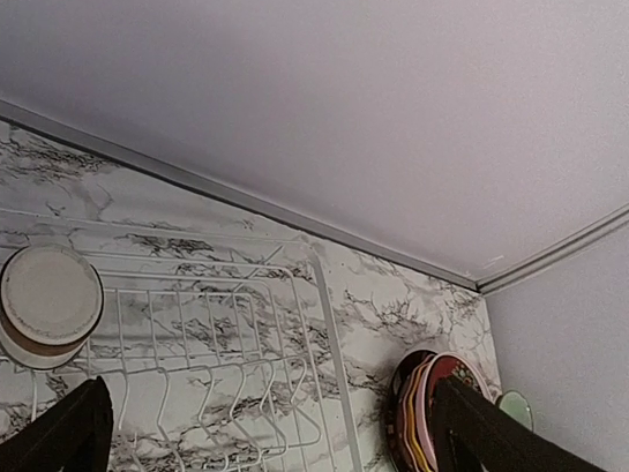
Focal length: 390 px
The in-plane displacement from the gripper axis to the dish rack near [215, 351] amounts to 5.3 cm left and 19.8 cm down.
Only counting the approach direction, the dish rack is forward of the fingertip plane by 21.2 cm.
